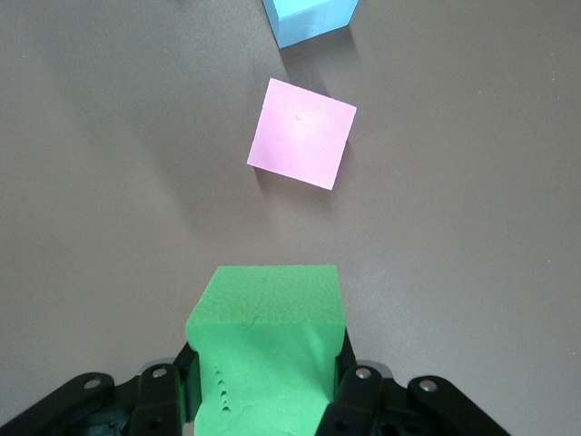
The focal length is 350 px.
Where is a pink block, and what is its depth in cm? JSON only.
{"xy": [303, 127], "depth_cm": 24.1}
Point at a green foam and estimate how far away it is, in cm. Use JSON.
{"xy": [265, 327], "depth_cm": 12.2}
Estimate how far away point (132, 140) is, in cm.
29.5
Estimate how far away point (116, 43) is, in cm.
28.3
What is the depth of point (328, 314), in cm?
12.5
